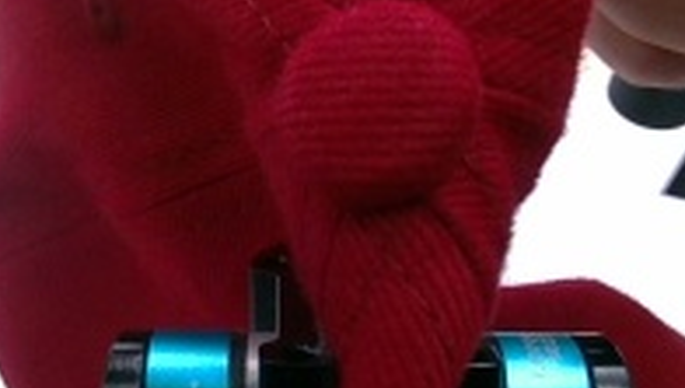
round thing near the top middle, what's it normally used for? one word Fastening
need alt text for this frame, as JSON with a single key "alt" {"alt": "Wrist camera close-up of red ribbed cloth with a matching round button, against a bright white background"}
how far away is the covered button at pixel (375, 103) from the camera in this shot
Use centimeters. 7
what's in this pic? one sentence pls A close-up of red ribbed fabric with a round, fabric-covered button, above a black gripper with shiny blue bands, with part of a hand at the top right.
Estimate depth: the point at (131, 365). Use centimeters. 8
